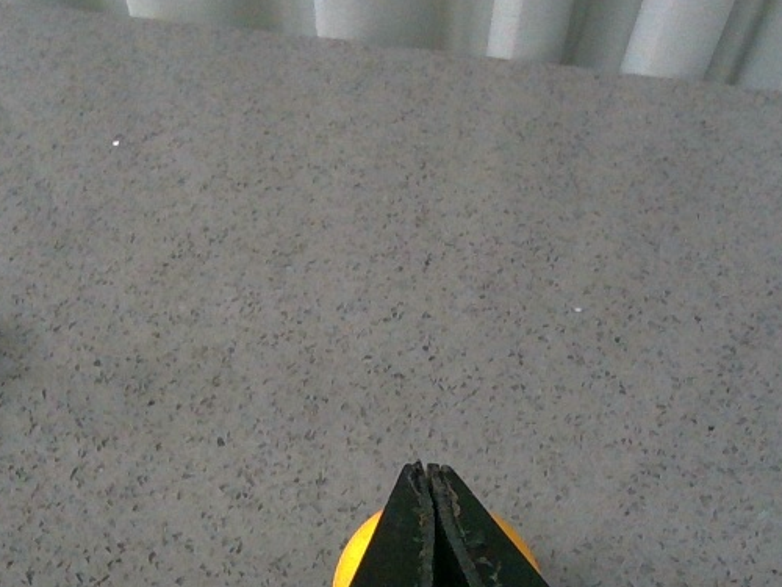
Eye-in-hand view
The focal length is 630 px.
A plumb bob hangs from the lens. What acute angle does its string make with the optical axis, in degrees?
43
